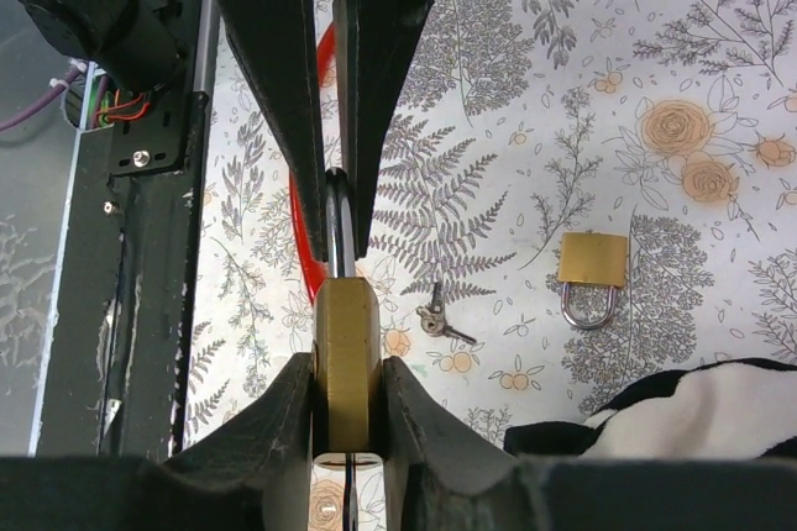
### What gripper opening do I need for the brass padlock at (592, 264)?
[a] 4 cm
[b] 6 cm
[a]

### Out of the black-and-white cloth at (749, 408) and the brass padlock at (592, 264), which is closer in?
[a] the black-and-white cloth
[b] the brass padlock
[a]

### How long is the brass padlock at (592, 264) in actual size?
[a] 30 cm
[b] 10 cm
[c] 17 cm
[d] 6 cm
[d]

